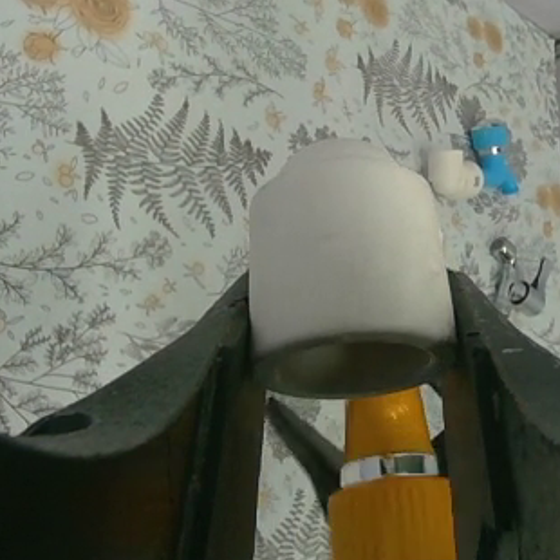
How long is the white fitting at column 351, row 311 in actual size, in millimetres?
Around 52 mm, longest side.
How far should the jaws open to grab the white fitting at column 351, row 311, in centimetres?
Something like 4 cm.
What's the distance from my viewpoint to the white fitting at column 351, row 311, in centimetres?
Its depth is about 12 cm.
